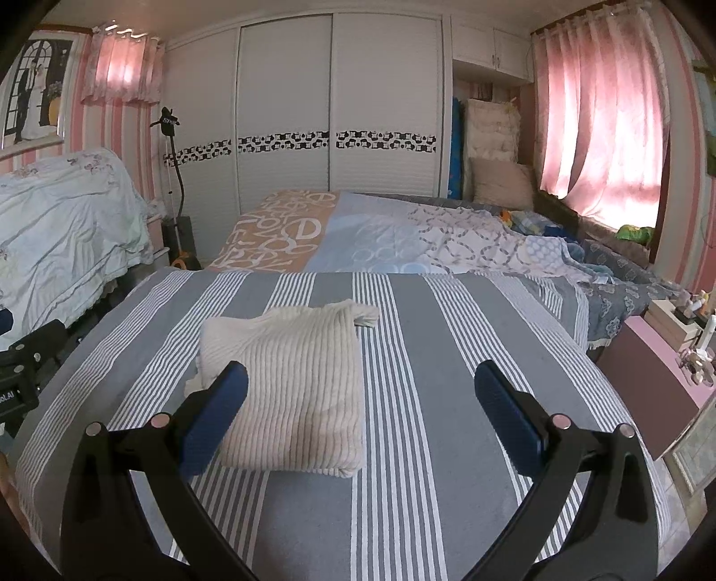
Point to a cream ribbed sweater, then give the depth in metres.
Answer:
[291, 393], 0.275 metres

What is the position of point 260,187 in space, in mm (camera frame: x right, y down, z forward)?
(-944, -951, 2431)

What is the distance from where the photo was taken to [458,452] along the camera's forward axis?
260 mm

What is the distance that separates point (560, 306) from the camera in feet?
2.03

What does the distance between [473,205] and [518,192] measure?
0.49 m

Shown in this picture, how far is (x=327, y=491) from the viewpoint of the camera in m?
0.22

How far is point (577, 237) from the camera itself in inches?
62.29

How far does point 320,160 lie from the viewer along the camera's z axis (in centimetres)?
231.8

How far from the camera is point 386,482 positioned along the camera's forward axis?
0.23 meters

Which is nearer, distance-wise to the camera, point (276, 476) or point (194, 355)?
point (276, 476)

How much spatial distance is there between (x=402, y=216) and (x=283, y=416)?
64.10 inches

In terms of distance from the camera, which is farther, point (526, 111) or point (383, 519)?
point (526, 111)

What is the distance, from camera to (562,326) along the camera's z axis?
46.4cm

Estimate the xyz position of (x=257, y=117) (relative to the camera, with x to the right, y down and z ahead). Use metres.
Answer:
(-0.951, -1.588, 2.123)

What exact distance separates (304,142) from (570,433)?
263.3 cm

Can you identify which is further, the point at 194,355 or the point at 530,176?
the point at 530,176

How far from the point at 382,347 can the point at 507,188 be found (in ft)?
7.84

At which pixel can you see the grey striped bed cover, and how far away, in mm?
[448, 402], 331 mm

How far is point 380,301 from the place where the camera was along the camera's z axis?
0.56 m
